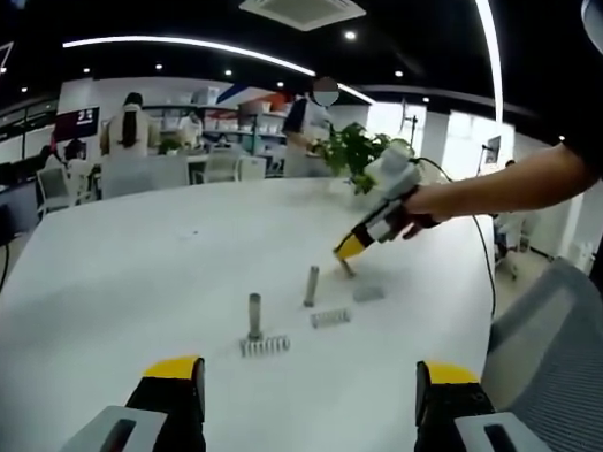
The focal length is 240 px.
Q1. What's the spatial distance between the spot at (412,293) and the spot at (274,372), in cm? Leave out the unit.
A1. 27.0

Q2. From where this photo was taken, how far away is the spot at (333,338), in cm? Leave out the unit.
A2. 26.0

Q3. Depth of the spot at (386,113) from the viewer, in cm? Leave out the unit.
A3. 508.4

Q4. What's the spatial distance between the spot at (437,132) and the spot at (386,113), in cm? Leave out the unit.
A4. 130.0

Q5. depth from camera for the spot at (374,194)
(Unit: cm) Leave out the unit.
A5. 90.2

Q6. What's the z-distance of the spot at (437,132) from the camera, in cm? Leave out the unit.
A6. 450.2

